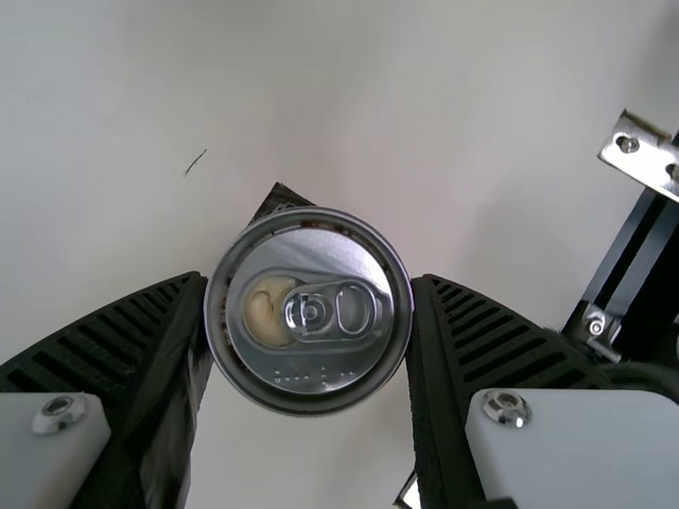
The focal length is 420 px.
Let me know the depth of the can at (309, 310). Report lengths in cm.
11.1 cm
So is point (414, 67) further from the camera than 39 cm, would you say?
no
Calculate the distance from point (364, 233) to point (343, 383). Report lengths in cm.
4.1 cm
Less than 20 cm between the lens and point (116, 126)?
no
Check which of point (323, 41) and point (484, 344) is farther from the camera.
point (323, 41)
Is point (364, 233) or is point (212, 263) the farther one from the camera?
point (212, 263)
